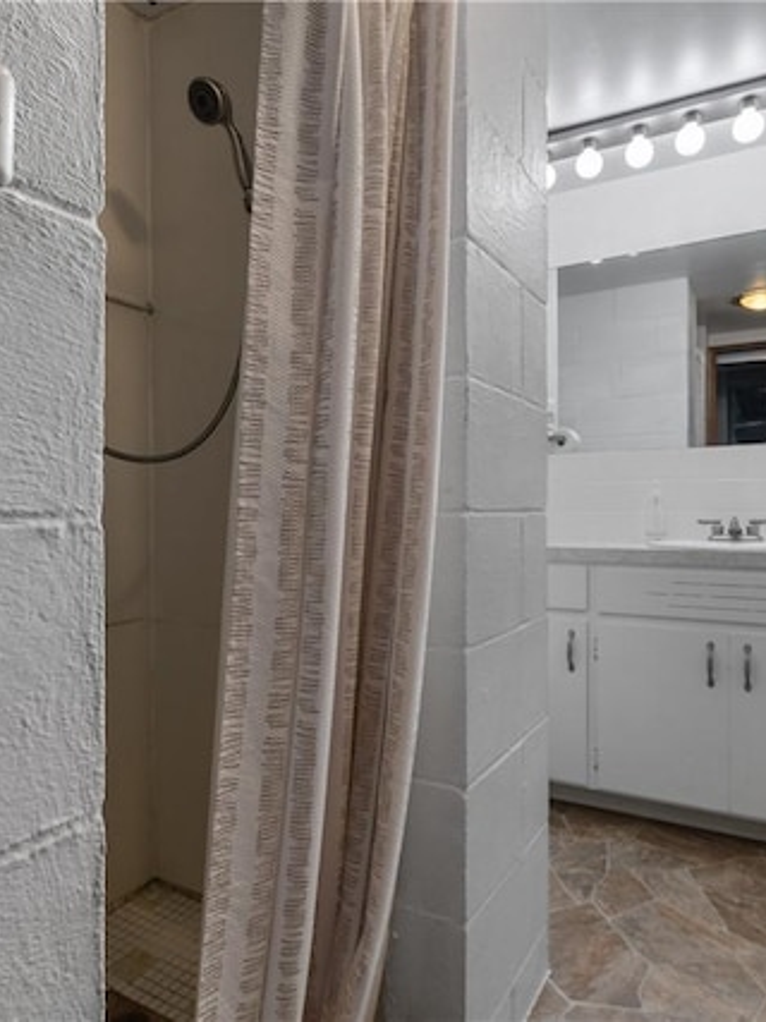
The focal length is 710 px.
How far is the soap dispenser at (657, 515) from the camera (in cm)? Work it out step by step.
Edges: (656, 487), (656, 542)
Physical size: about 19.4 cm
Apparent size = 542 - 487 = 55 px
Depth = focal length * physical size / apparent size = 710 * 19.4 / 55 = 250.4 cm
